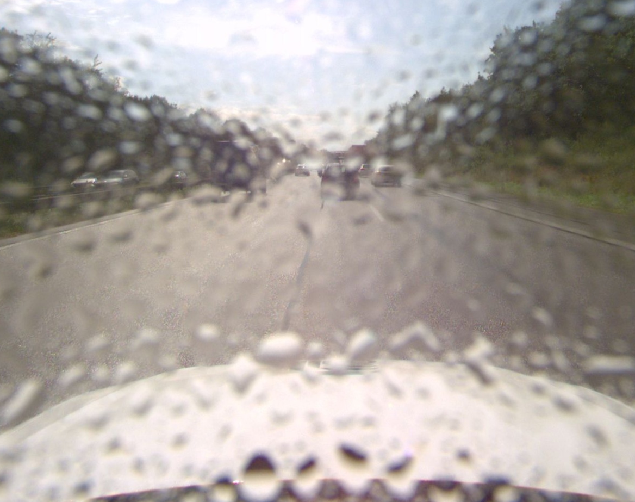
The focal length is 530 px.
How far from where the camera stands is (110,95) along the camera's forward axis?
73.7 meters

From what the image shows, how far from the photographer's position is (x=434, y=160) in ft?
221

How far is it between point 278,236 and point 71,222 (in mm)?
6973

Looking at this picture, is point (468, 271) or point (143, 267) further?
point (143, 267)

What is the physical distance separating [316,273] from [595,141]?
2676 cm

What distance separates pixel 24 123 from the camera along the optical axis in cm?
6342

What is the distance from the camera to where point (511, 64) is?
140 feet

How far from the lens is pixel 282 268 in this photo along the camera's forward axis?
25.8 feet

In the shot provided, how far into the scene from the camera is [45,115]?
6591 cm

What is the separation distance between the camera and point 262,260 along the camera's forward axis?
332 inches

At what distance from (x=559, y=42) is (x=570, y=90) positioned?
5.60 metres

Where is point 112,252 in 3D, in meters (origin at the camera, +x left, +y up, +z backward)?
(3.68, 0.01, -9.67)

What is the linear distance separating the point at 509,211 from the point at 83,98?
70592 mm

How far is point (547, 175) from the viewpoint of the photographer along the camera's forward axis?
28.4 m

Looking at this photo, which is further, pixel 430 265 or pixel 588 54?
pixel 588 54

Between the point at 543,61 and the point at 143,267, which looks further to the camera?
the point at 543,61

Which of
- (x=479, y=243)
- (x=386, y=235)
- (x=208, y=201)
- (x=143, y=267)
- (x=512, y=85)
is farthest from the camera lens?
(x=512, y=85)

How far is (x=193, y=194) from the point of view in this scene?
2699cm

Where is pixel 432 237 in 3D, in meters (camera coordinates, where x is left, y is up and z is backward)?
(-2.31, 0.30, -10.67)

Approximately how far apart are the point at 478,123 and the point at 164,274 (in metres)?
55.3

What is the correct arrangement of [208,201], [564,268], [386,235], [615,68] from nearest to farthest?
[564,268], [386,235], [208,201], [615,68]

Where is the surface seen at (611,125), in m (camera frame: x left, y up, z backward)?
(-16.12, 6.76, -27.86)

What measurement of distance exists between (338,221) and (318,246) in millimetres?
4083
